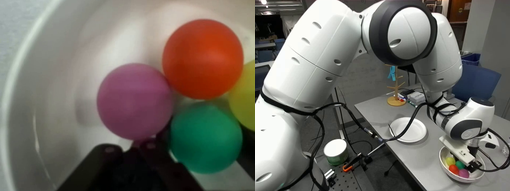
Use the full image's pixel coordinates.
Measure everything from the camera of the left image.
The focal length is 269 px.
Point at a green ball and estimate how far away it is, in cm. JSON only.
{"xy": [206, 144], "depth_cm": 13.6}
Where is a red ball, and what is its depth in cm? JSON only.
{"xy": [203, 59], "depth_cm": 12.3}
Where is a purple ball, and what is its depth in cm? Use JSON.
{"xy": [135, 101], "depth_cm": 13.4}
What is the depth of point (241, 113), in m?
0.137
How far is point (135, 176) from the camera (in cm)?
11.8
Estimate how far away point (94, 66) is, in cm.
16.2
